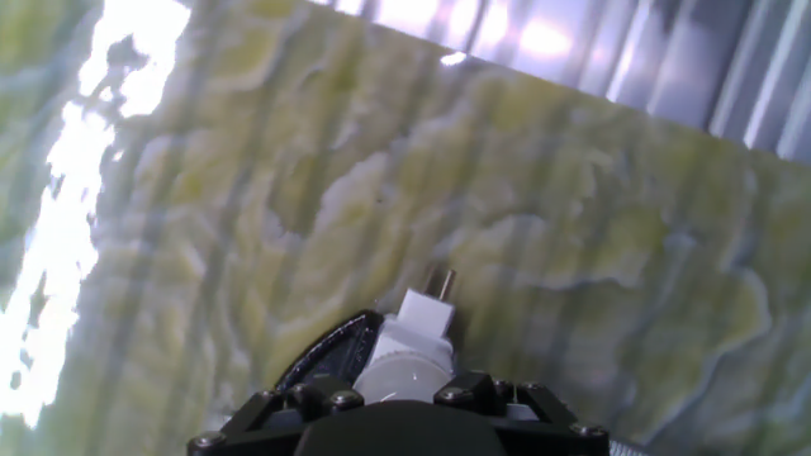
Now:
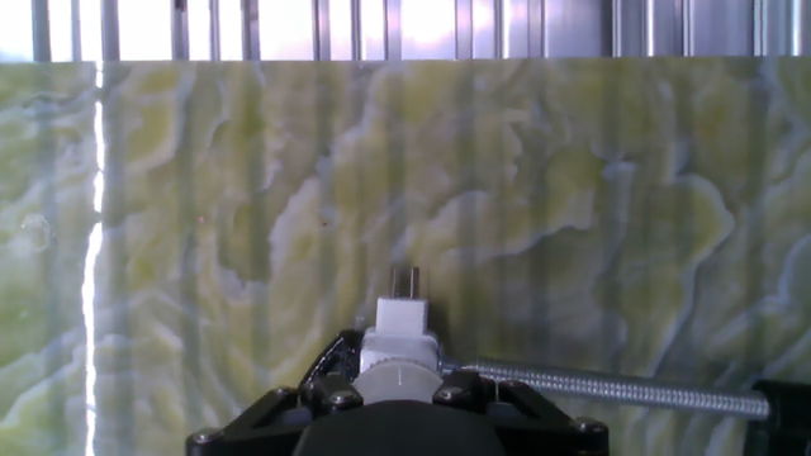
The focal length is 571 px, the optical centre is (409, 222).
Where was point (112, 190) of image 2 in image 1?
[184, 99]
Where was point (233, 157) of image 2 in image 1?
[314, 107]
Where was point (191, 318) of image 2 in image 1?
[222, 249]
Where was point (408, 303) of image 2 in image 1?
[436, 303]
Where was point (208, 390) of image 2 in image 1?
[215, 323]
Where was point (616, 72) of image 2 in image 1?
[710, 150]
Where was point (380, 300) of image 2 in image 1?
[410, 292]
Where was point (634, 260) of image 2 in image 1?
[664, 332]
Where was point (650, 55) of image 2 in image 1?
[748, 145]
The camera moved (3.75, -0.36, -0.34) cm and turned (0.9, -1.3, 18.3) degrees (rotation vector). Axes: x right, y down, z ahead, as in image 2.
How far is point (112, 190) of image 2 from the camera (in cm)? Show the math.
Match in image 1: (184, 99)
Lens distortion: small
Without the rotation = (184, 99) rotated by (-0.9, 1.3, -18.3) degrees = (174, 183)
Parallax in x = 174 − 112 = 62 px
Pixels from centre = 174 − 409 = -235 px
Depth = (focal length × move right − pixels from centre × move ahead) / parallax = (571 × 3.75 − (-235) × (-0.34)) / 62 = (2141.25 − 79.9) / 62 = 2061.35 / 62 = 33.2 cm
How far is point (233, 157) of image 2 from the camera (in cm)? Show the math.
Match in image 1: (314, 107)
Lens distortion: small
Without the rotation = (314, 107) rotated by (-0.9, 1.3, -18.3) degrees = (298, 150)
Parallax in x = 298 − 233 = 65 px
Pixels from centre = 298 − 409 = -111 px
Depth = (focal length × move right − pixels from centre × move ahead) / parallax = (571 × 3.75 − (-111) × (-0.34)) / 65 = (2141.25 − 37.74) / 65 = 2103.51 / 65 = 32.4 cm
